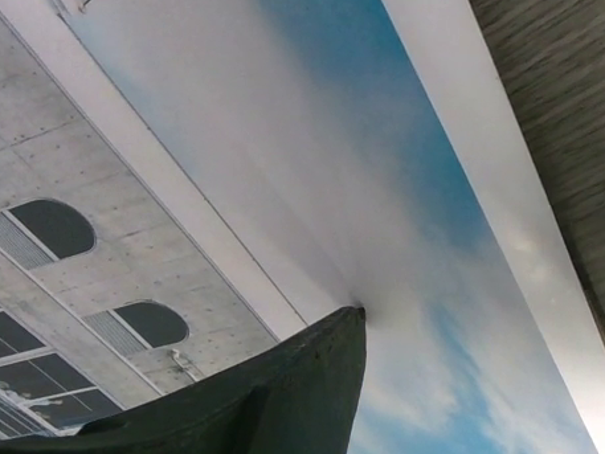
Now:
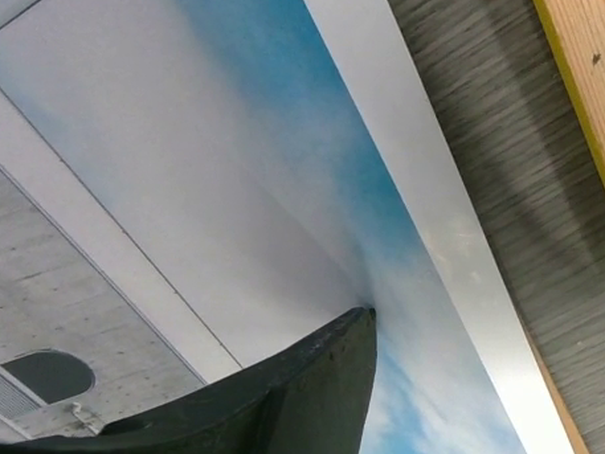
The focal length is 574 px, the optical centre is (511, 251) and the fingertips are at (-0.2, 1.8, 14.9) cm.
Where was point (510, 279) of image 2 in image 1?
[586, 274]
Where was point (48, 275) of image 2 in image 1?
[145, 234]
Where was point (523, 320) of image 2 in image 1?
[599, 318]
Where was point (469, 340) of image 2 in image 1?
[539, 333]
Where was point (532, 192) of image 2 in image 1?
out of view
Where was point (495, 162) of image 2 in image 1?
[579, 145]
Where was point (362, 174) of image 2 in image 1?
[427, 154]
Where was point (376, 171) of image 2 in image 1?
[443, 152]
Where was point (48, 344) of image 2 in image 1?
[149, 296]
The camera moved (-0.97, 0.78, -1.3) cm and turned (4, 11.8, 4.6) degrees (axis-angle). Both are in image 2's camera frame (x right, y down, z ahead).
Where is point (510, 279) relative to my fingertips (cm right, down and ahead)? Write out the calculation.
Match in image 1: (586, 274)
Lens distortion: small
With the camera's turn undone = (586, 274) rotated by (-4, -11.8, -4.6) degrees = (471, 313)
Parallax in x = 471 - 510 = -39 px
Pixels from centre = 471 - 511 = -40 px
Depth = (focal length × move right - pixels from centre × move ahead) / parallax = (574 × (-0.97) - (-40) × (-1.3)) / (-39) = (-556.78 - 52) / (-39) = -608.78 / (-39) = 15.6 cm
Right of the camera = (x - centre x) × depth / focal length = (510 - 511) × 15.6 / 574 = 0.0 cm
Down from the camera = (y - centre y) × depth / focal length = (279 - 251) × 15.6 / 574 = 0.8 cm
Offset = (right, down, depth) - fingertips = (0.0, 0.8, 15.6) - (-0.2, 1.8, 14.9) = (0.2, -1.0, 0.7) cm
Between the fingers? maybe
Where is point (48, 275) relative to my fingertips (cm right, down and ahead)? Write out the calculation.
Match in image 1: (145, 234)
Lens distortion: small
With the camera's turn undone = (145, 234) rotated by (-4, -11.8, -4.6) degrees = (-49, 315)
Parallax in x = -49 - 48 = -97 px
Pixels from centre = -49 - 511 = -560 px
Depth = (focal length × move right - pixels from centre × move ahead) / parallax = (574 × (-0.97) - (-560) × (-1.3)) / (-97) = (-556.78 - 728) / (-97) = -1284.78 / (-97) = 13.2 cm
Right of the camera ≈ -10.8 cm
Down from the camera ≈ 0.6 cm
Offset = (right, down, depth) - fingertips = (-10.8, 0.6, 13.2) - (-0.2, 1.8, 14.9) = (-10.6, -1.2, -1.7) cm
Between the fingers? no
